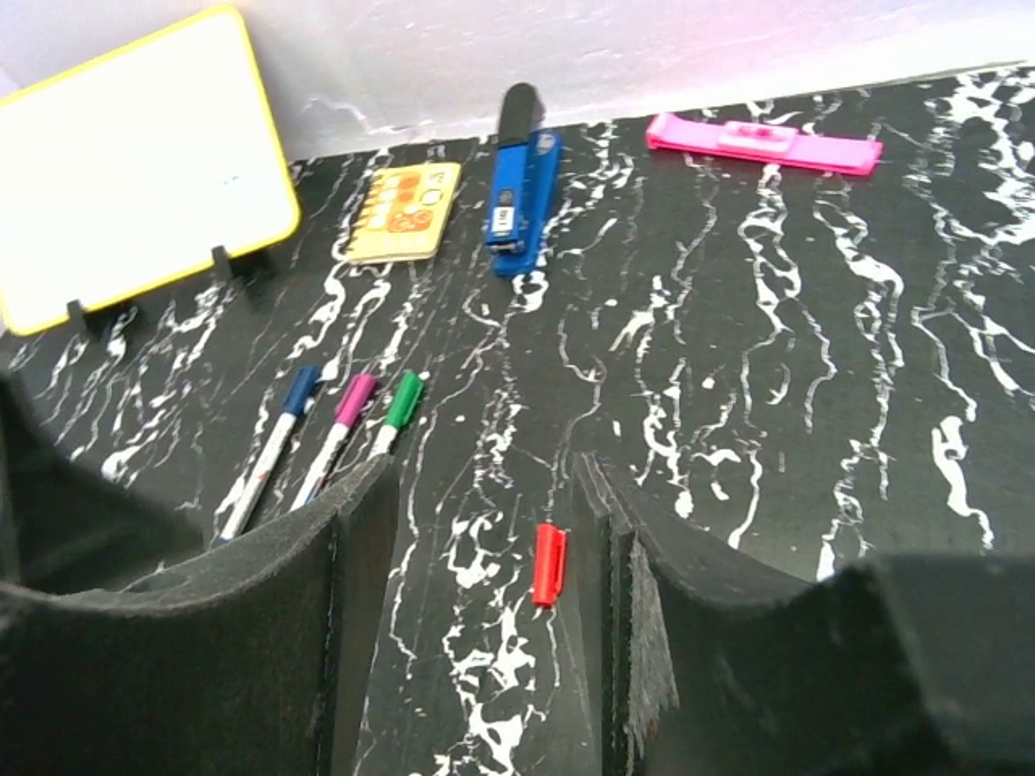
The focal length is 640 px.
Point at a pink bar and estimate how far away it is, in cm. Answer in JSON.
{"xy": [735, 138], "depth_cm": 45.2}
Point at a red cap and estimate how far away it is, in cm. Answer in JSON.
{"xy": [552, 540], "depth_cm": 33.7}
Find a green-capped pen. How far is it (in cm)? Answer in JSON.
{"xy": [408, 395], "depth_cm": 42.2}
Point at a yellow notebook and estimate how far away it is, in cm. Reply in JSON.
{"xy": [400, 225], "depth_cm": 51.7}
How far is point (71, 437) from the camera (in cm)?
51.9
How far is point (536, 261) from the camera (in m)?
0.462
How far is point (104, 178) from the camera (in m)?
0.558
